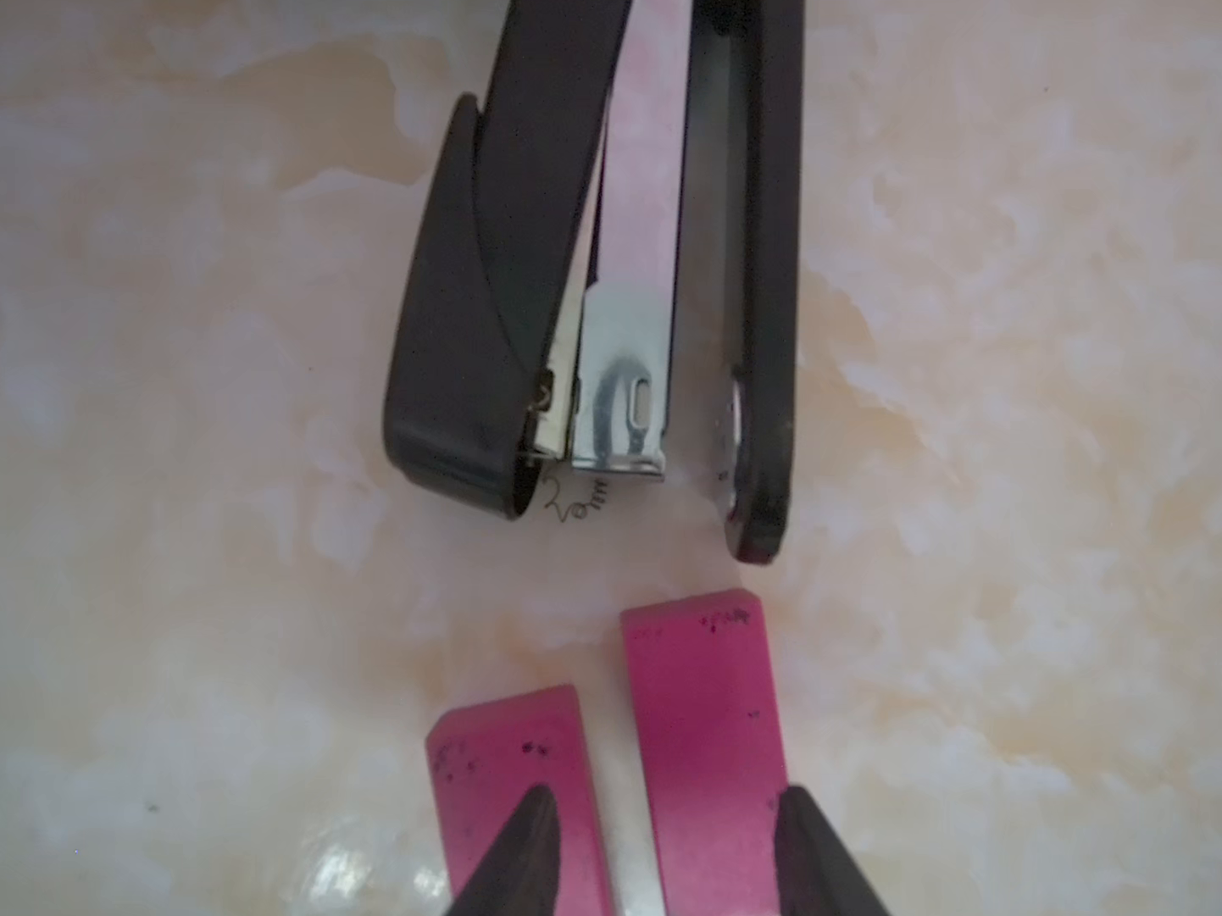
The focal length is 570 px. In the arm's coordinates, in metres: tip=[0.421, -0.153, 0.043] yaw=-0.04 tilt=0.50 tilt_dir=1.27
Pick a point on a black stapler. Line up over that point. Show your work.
Black stapler: pixel (593, 252)
Where the gripper would land: (654, 766)
Error right in the picture ≈ -0.013 m
Error up in the picture ≈ 0.092 m
Picture right, in the arm's axes = (cos(yaw), sin(yaw)) = (cos(-0.04), sin(-0.04)) = (0.999, -0.040)
Picture up, in the arm's axes = (-sin(yaw), cos(yaw)) = (0.040, 0.999)
Move = error right × picture right + error up × picture up = -0.013 × (0.999, -0.040) + 0.092 × (0.040, 0.999) = (-0.009, 0.092) m
Target = tip + move = (0.421, -0.153) + (-0.009, 0.092) = (0.412, -0.061) m
Length of the move = √((-0.009)² + 0.092²) = 0.092 m
Lined up before moving (within 0.02 m)? 0.092 ≥ 0.02, so no
